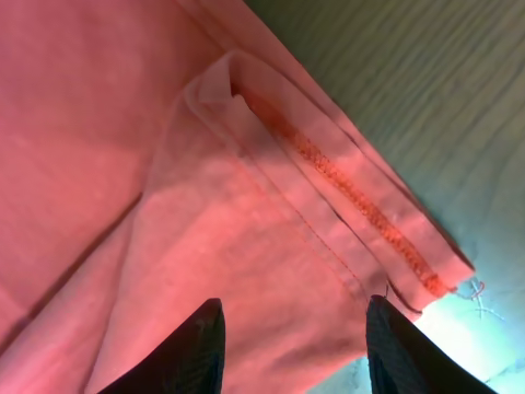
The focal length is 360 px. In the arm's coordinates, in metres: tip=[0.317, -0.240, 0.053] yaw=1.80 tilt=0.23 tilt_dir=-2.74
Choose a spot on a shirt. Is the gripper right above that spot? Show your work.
Shirt: at (275, 186)
Going straight down, the gripper lands at: (299, 244)
Offset right in the image ≈ -0.010 m
Offset up in the image ≈ 0.026 m
Image right, in the arm's axes = (cos(yaw), sin(yaw)) = (cos(1.80), sin(1.80)) = (-0.227, 0.974)
Image up, in the arm's axes = (-sin(yaw), cos(yaw)) = (-0.974, -0.227)
Move = offset right × image right + offset up × image up = -0.010 × (-0.227, 0.974) + 0.026 × (-0.974, -0.227) = (-0.023, -0.016) m
New position = tip + move = (0.317, -0.240) + (-0.023, -0.016) = (0.294, -0.256) m
Distance to move = √((-0.023)² + (-0.016)²) = 0.028 m
Lined up (within 0.02 m)? 0.028 ≥ 0.02, so no
